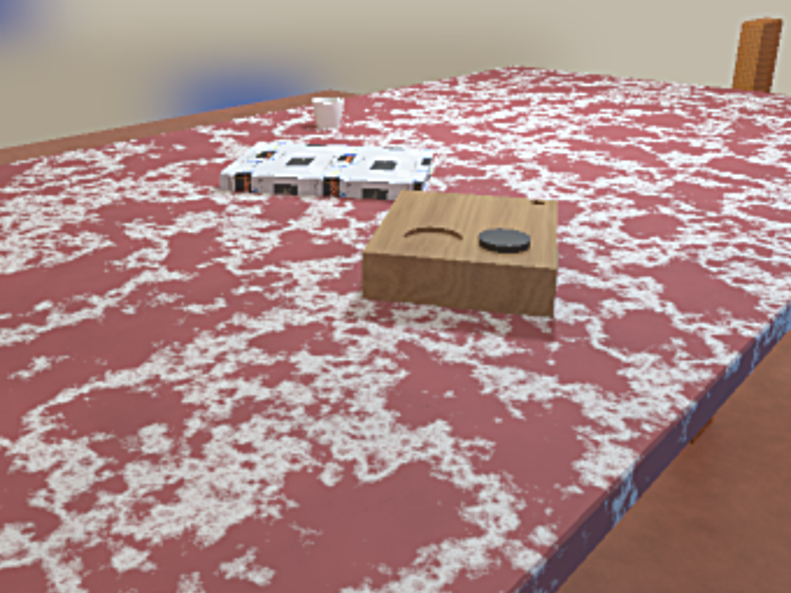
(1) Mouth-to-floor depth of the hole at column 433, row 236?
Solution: 0.4 centimeters
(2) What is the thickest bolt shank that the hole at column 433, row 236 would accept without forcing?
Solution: 4.5 centimeters
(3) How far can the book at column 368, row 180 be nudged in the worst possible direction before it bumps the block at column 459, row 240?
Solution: 8.5 centimeters
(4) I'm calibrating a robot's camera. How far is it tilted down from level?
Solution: 24 deg
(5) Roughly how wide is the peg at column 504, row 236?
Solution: 3.8 centimeters
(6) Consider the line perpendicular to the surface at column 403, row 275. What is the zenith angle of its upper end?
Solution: 90 deg
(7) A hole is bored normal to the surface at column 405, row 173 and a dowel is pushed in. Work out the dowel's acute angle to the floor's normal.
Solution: 1 deg
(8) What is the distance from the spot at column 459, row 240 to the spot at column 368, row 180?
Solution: 23.0 centimeters
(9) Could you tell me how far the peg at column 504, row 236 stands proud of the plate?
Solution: 0.6 centimeters
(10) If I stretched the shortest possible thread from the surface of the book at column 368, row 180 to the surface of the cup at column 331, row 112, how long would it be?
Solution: 17.0 centimeters
